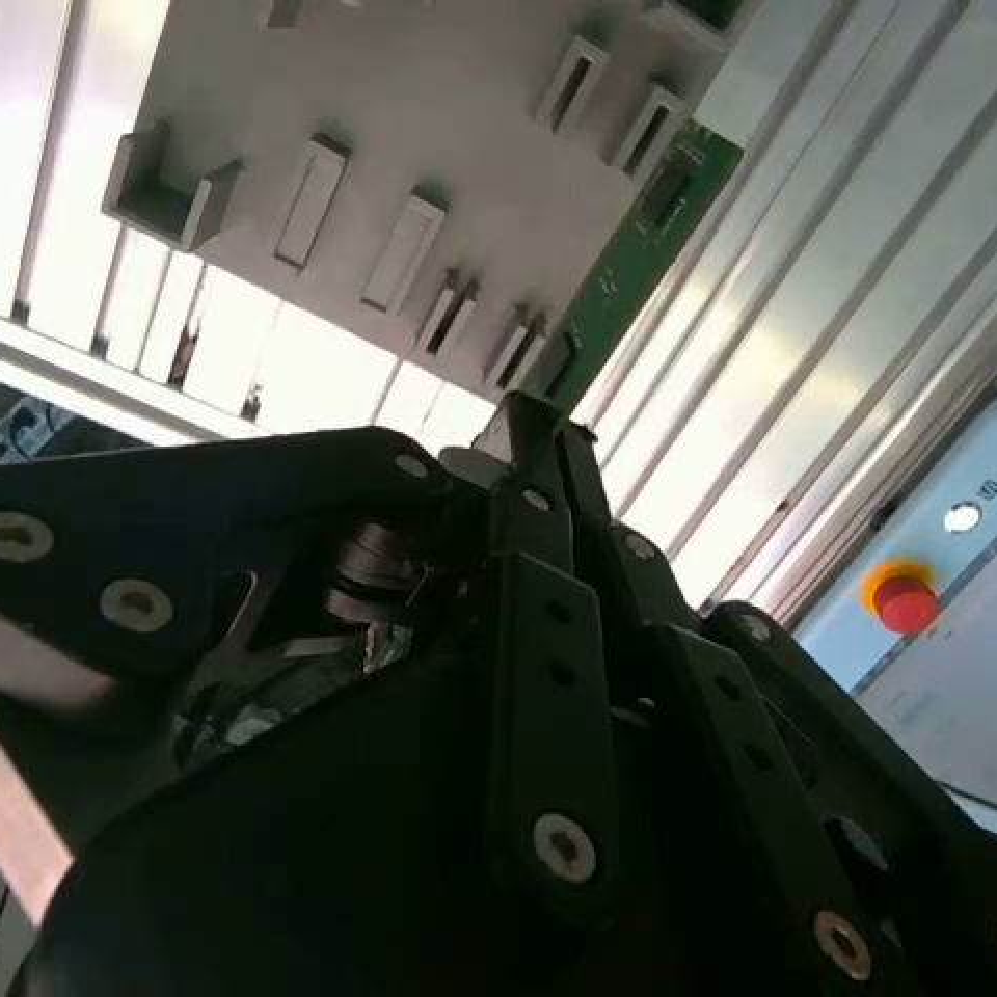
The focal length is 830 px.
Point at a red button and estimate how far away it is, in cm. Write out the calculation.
Position in the image: (904, 601)
Endpoints: (893, 578), (920, 632)
Apparent size = sqrt((920 - 893)^2 + (632 - 578)^2) = 60 px
True size ≈ 3.1 cm
Distance = focal length * true size / apparent size = 830 * 3.1 / 60 = 42.9 cm
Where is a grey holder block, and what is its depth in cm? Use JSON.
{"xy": [183, 219], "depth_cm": 35.8}
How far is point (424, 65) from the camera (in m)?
0.333
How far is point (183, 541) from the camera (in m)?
0.084
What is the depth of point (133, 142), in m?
0.318
